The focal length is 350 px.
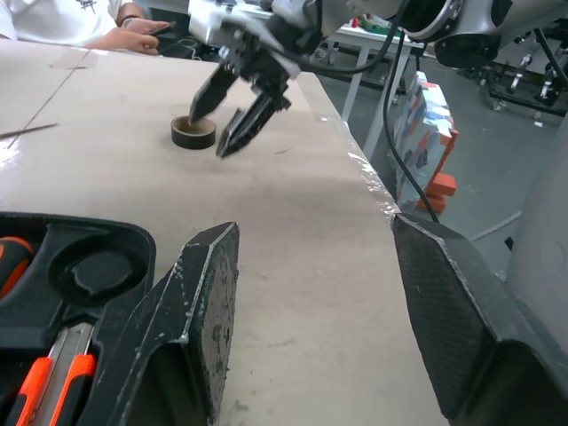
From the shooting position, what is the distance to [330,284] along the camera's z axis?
0.829 ft

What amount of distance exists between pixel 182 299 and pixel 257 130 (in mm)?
289

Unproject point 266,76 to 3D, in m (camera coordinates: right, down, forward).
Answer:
(-0.016, -0.119, 0.302)

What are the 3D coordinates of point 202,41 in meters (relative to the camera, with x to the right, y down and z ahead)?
(-0.064, -0.133, 0.268)

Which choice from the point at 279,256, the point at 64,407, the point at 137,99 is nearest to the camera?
the point at 64,407

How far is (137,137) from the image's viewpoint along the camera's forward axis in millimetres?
364

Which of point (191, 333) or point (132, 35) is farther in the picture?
point (132, 35)

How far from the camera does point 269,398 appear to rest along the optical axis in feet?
0.60

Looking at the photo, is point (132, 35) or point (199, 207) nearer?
point (199, 207)

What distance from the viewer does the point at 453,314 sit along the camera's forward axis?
0.07 metres

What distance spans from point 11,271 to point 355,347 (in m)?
0.21

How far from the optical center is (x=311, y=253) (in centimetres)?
27.5

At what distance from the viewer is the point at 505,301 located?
0.06 meters

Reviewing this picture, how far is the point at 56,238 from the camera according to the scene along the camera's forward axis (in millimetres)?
217

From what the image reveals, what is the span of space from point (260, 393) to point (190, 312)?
14.7 centimetres

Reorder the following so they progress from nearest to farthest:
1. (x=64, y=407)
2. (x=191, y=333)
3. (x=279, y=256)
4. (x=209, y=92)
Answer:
1. (x=191, y=333)
2. (x=64, y=407)
3. (x=279, y=256)
4. (x=209, y=92)

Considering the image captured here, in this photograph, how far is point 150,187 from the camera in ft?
1.00

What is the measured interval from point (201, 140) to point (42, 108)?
0.596ft

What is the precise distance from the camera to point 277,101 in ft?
1.05

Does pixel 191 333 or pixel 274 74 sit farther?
pixel 274 74

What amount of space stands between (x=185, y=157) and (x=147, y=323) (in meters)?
0.31

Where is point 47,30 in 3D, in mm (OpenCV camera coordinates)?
(-553, -425, 799)

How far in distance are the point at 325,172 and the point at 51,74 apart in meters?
0.38
